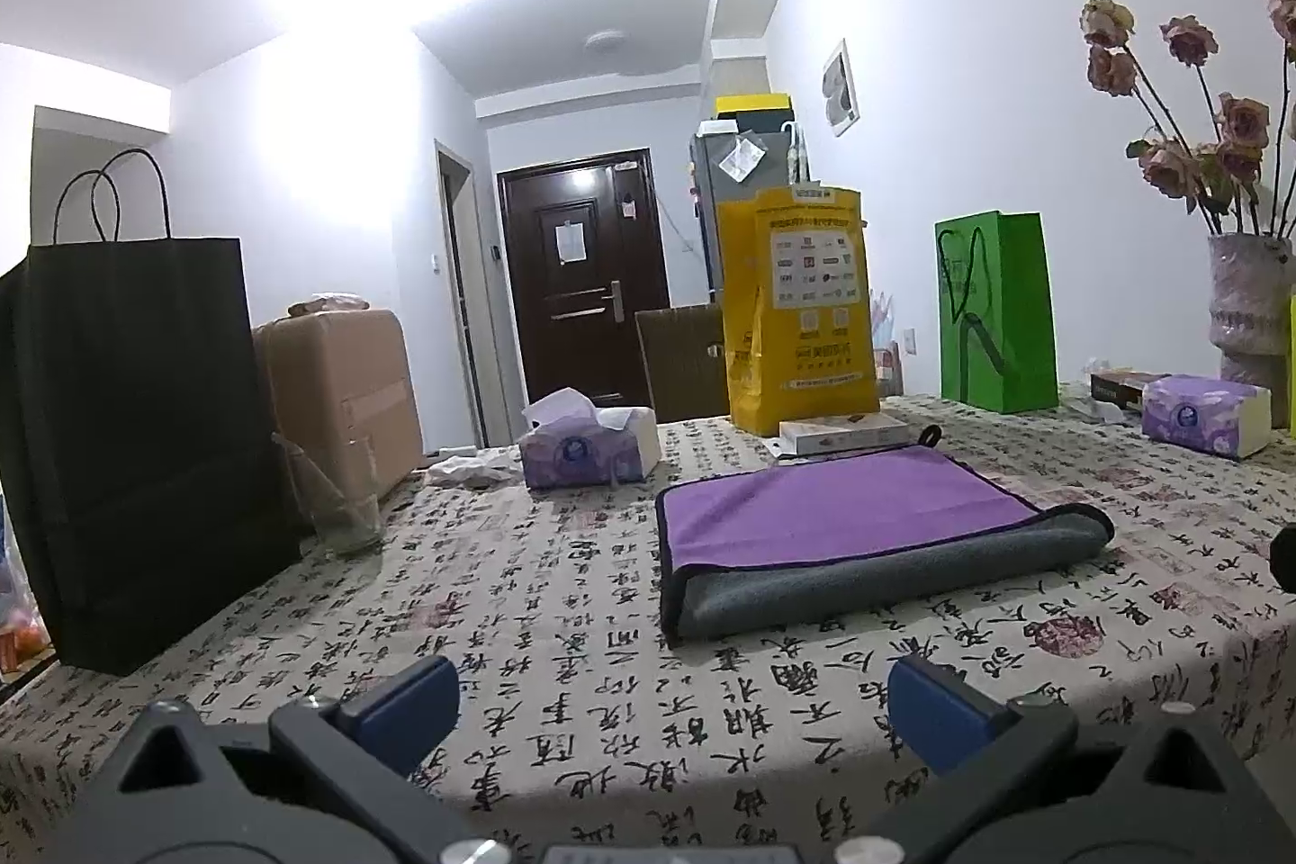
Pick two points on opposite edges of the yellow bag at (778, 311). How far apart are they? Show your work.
Real size ≈ 19.5 cm
Edge pixels: (723, 316), (868, 303)
Apparent size = √((868 − 723)² + (316 − 303)²) = 146 px
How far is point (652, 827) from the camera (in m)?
0.254
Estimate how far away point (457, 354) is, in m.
3.696
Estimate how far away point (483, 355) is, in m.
4.381
